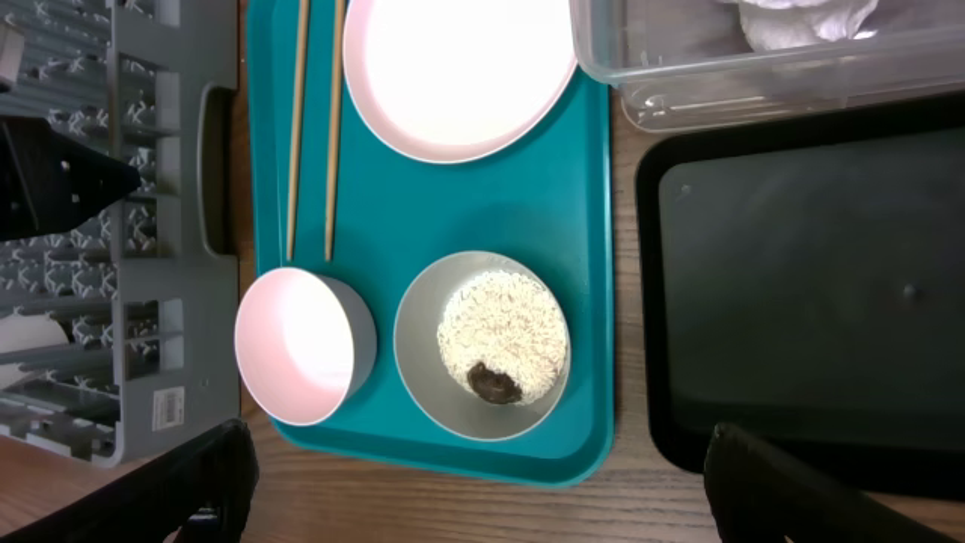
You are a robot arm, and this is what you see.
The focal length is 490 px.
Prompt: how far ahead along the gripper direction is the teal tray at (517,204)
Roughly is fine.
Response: 26cm

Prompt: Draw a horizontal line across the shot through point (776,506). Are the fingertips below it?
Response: no

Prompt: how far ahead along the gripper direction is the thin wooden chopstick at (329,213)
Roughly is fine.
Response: 31cm

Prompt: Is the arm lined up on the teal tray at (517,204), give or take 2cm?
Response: no

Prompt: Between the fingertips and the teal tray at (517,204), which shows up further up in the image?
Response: the teal tray at (517,204)

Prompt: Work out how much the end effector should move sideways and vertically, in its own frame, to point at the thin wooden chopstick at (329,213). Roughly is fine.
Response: left by 12cm / down by 5cm

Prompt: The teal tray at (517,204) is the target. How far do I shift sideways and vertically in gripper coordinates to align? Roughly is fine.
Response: right by 3cm / down by 3cm

